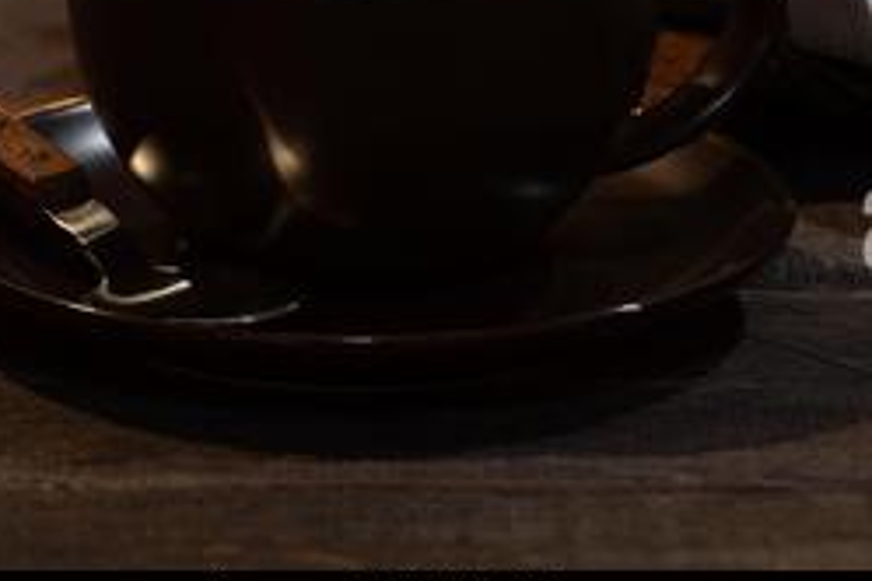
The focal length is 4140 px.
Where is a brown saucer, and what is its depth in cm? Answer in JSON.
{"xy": [404, 334], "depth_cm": 67.8}
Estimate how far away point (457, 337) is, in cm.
67.1
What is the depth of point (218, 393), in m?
0.685
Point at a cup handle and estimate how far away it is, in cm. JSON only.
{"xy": [726, 50], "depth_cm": 73.4}
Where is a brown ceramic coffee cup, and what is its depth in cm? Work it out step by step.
Location: (390, 54)
Opposite edges: (82, 54), (761, 54)
Size in the image = 761 - 82 = 679 px
Physical size ≈ 11.4 cm
Distance from the camera = focal length * physical size / size in the image = 4140 * 11.4 / 679 = 69.5 cm
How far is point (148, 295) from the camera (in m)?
0.696
